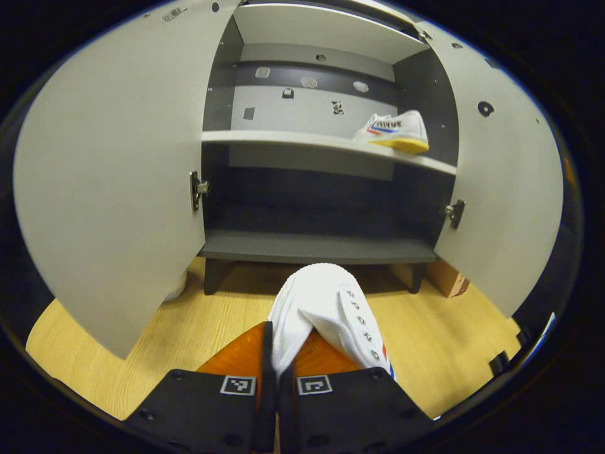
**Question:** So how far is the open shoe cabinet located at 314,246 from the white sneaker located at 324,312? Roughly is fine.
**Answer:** They're about 0.23 m apart.

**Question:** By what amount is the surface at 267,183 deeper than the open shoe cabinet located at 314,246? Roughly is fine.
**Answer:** by 0.18 m

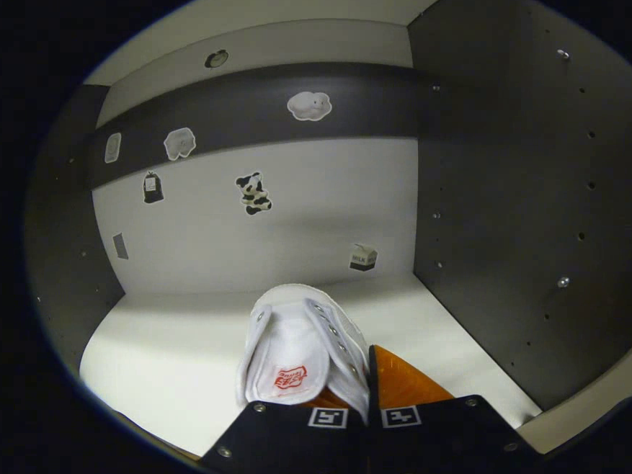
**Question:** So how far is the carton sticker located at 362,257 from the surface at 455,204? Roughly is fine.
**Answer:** They're about 0.15 m apart.

